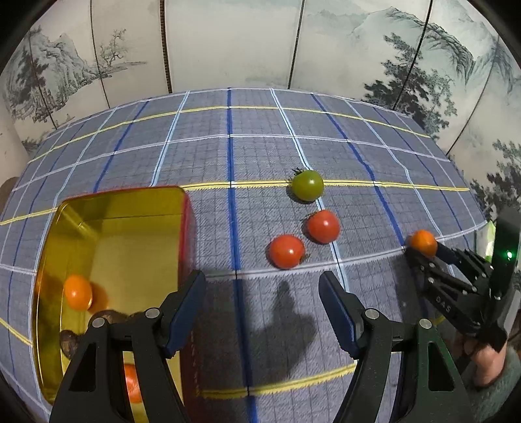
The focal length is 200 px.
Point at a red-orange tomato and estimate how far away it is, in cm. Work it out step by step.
Pixel: (322, 225)
Edge pixels: (316, 212), (331, 242)
Size in pixels = sqrt((331 - 316)^2 + (242 - 212)^2) = 34 px
Actual size ≈ 3.3 cm
Depth = focal length * actual size / size in pixels = 200 * 3.3 / 34 = 19.4 cm
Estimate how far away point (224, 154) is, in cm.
26.6
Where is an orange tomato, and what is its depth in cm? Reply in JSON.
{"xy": [424, 241], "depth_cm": 18.1}
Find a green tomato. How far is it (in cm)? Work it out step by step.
Pixel: (306, 184)
Edge pixels: (307, 201), (308, 170)
Size in pixels = sqrt((308 - 307)^2 + (201 - 170)^2) = 31 px
Actual size ≈ 3.5 cm
Depth = focal length * actual size / size in pixels = 200 * 3.5 / 31 = 22.6 cm
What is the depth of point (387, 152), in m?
0.322
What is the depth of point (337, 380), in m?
0.128
